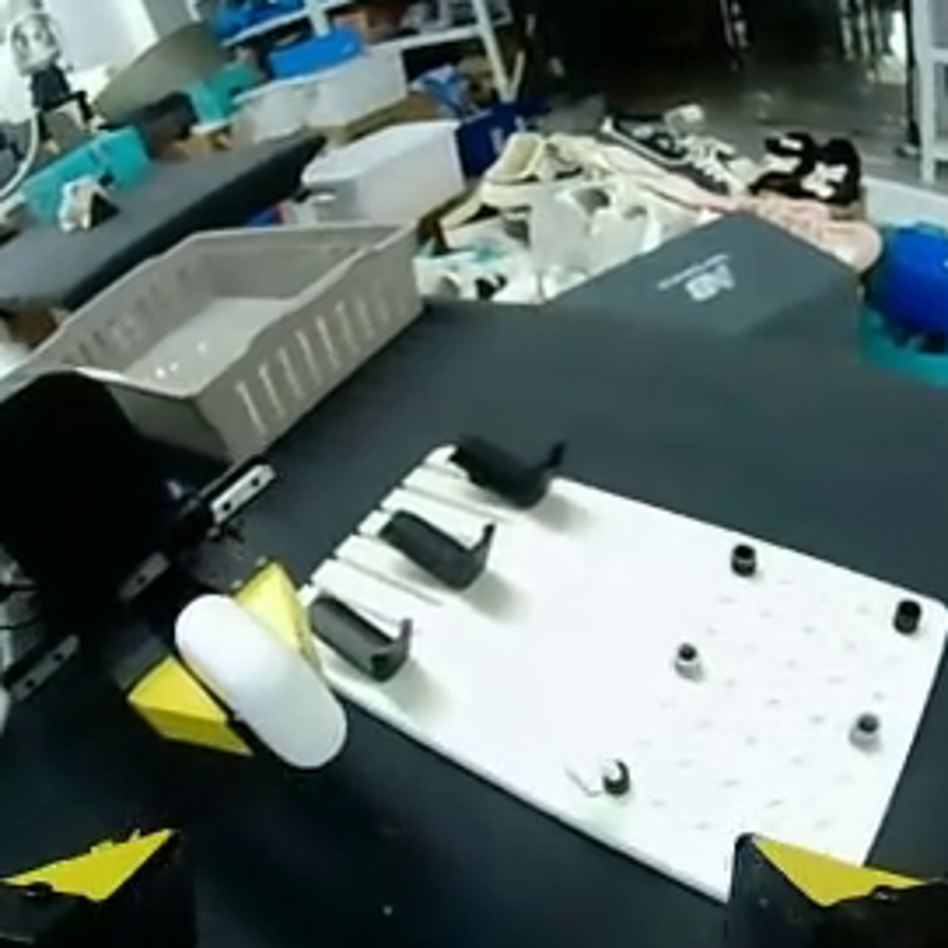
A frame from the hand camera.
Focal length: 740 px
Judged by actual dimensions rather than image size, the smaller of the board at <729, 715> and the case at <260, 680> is the case.
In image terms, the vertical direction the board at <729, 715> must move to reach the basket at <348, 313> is up.
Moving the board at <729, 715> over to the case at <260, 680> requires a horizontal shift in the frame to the left.
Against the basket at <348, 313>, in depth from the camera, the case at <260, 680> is closer.
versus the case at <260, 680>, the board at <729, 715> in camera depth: farther
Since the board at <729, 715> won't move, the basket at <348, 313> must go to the right in the image to meet it.
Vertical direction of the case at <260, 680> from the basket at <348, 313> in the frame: down
